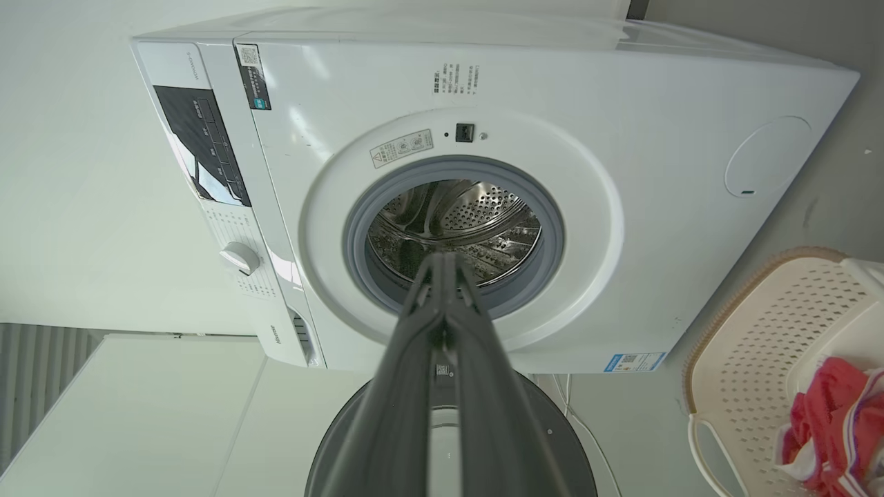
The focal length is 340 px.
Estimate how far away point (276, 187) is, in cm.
44.8
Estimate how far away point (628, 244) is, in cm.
51.0
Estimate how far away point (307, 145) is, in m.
0.412
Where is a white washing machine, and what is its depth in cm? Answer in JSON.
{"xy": [569, 147], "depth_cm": 43.0}
